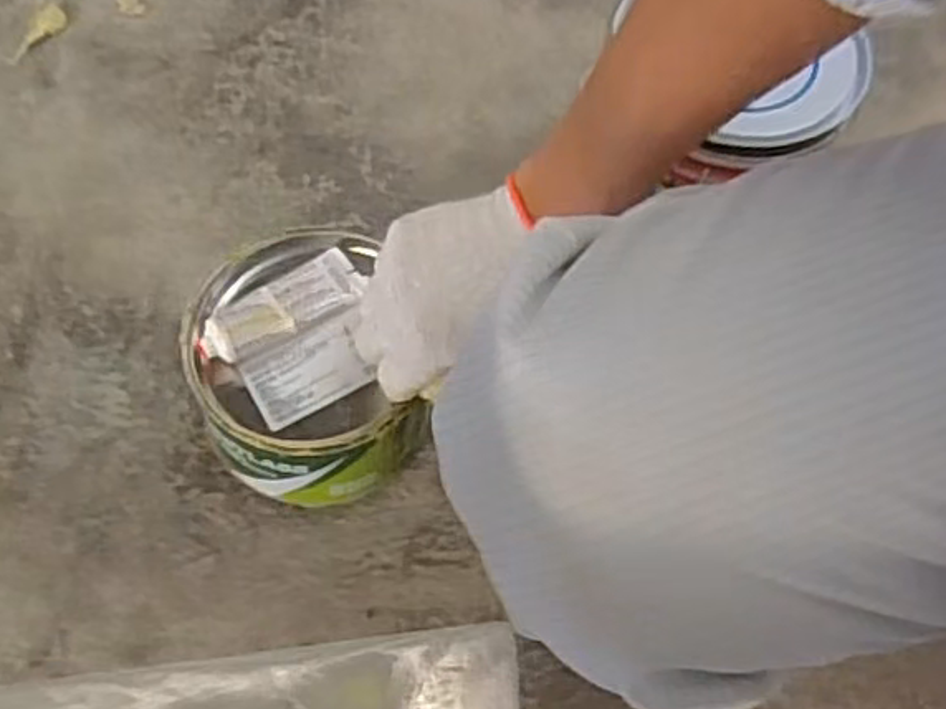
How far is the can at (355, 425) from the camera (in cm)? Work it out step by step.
Opposite edges: (271, 239), (343, 507)
Real size ≈ 17.9 cm
Apparent size = sqrt((343 - 271)^2 + (507 - 239)^2) = 278 px
Focal length ≈ 990 px
Distance = focal length * real size / apparent size = 990 * 17.9 / 278 = 63.7 cm
